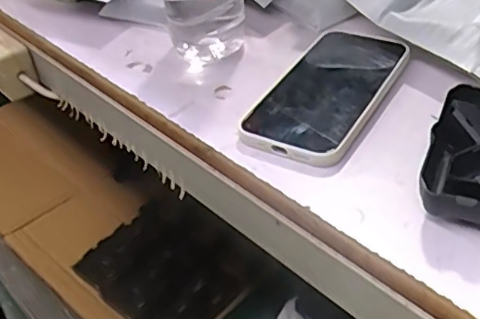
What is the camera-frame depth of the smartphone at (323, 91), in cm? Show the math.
Edge pixels: (241, 138), (409, 48)
Physical size parallel to the image plane ≈ 14.0 cm
Apparent size = √((409 − 241)² + (138 − 48)²) = 191 px
Focal length ≈ 590 px
Distance from the camera = focal length × physical size ÷ apparent size = 590 × 14.0 ÷ 191 = 43.2 cm
